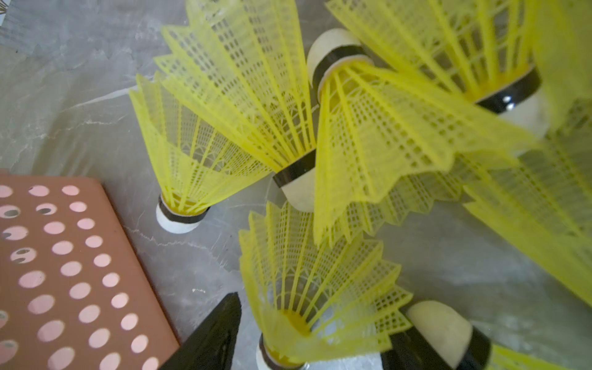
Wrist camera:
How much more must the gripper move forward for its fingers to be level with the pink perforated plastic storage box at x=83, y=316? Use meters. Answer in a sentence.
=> To be level with the pink perforated plastic storage box at x=83, y=316, the gripper must still advance 0.013 m.
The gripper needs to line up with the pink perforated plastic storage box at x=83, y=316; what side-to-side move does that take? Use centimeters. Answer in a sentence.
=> The lateral move that lines the hand up with the pink perforated plastic storage box at x=83, y=316 is 12.7 cm left.
